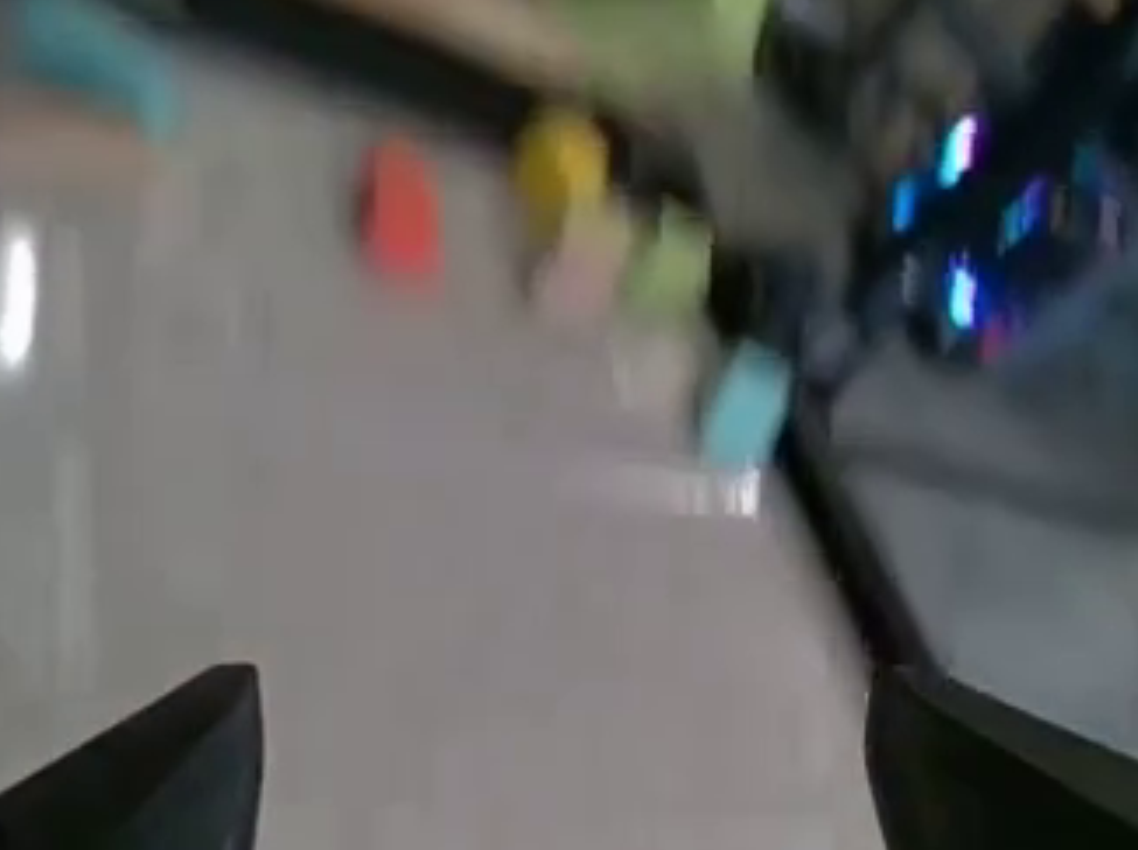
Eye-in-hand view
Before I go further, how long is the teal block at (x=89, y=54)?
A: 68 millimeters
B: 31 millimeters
A
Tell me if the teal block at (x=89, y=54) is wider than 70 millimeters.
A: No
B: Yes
A
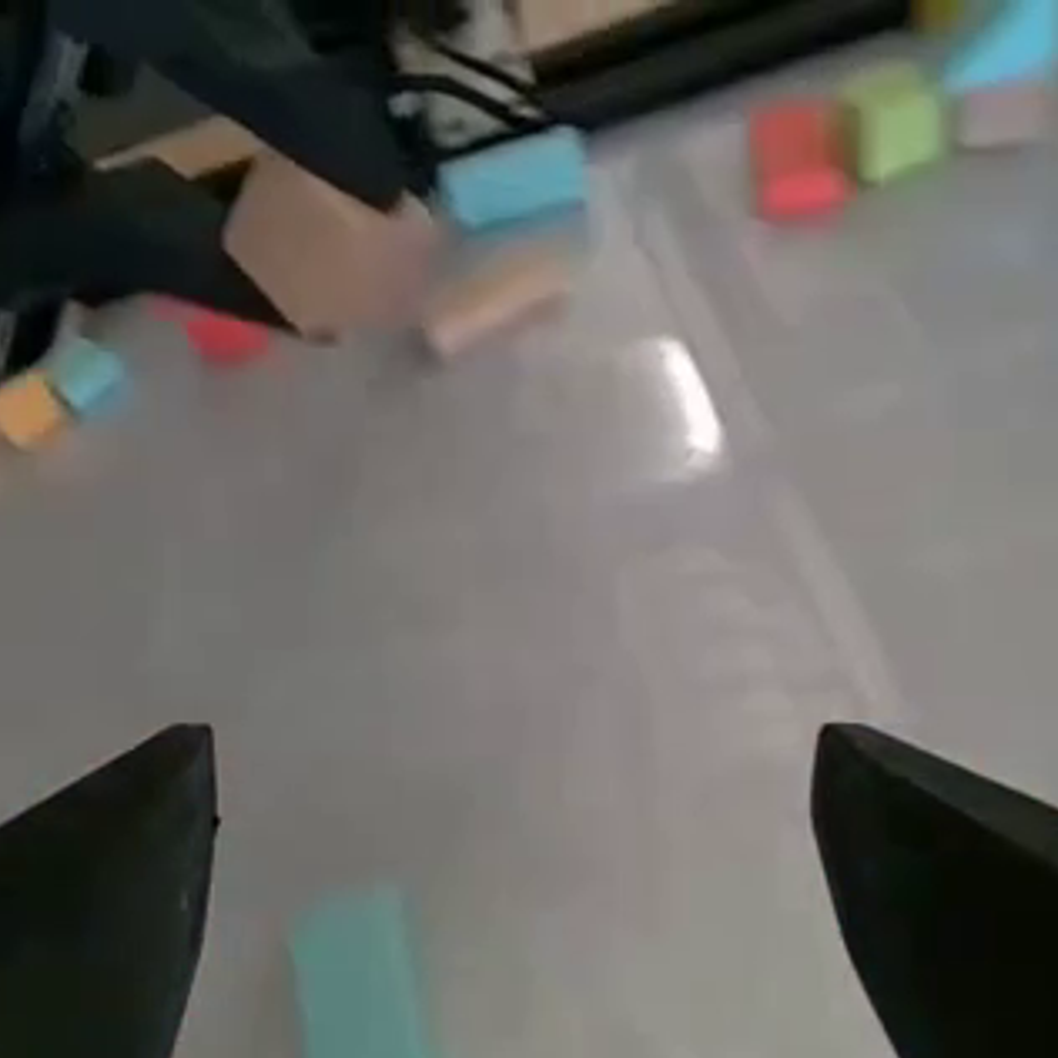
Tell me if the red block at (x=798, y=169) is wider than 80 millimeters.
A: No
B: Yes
A
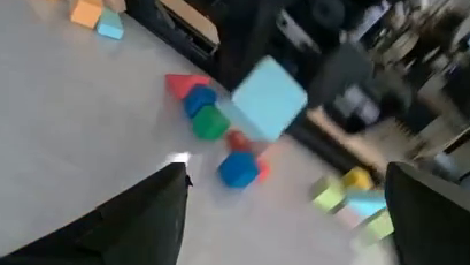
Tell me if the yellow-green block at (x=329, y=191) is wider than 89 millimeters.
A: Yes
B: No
B
